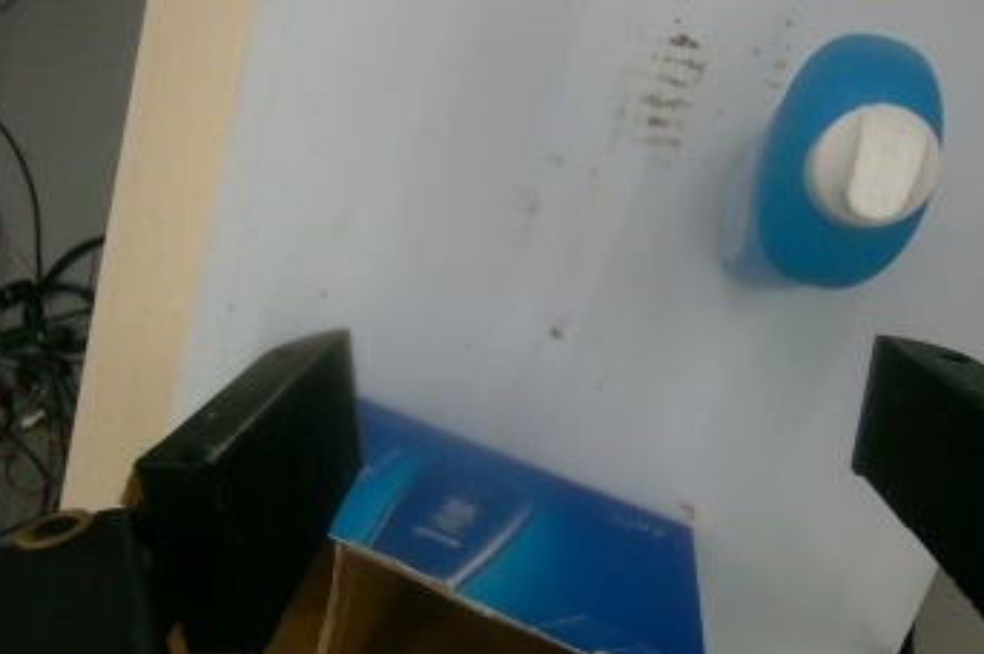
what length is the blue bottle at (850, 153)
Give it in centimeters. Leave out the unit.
7.8
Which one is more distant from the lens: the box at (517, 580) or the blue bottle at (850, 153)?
box
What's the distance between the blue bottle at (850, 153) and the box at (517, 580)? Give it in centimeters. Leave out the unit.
20.2
